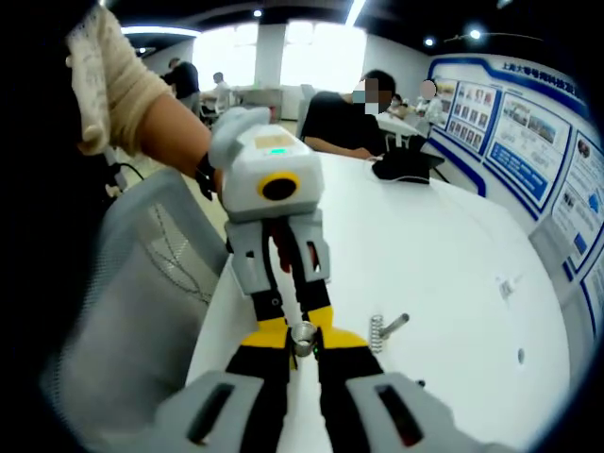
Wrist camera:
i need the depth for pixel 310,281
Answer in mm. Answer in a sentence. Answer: The distance from the camera to pixel 310,281 is 151mm.
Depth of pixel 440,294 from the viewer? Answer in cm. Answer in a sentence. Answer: From where the picture was taken, pixel 440,294 is about 27.2cm away.
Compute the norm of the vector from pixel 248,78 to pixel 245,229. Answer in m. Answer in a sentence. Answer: The straight-line distance between pixel 248,78 and pixel 245,229 is 4.756m.
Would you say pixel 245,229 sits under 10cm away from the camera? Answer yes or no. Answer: no
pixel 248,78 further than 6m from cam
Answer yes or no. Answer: no
